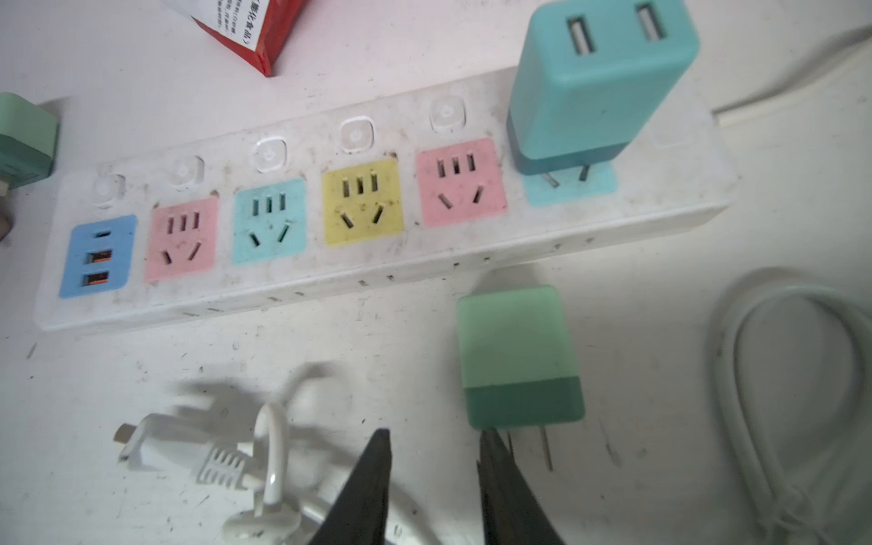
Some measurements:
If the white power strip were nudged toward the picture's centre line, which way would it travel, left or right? left
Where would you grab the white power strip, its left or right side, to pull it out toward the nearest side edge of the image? right
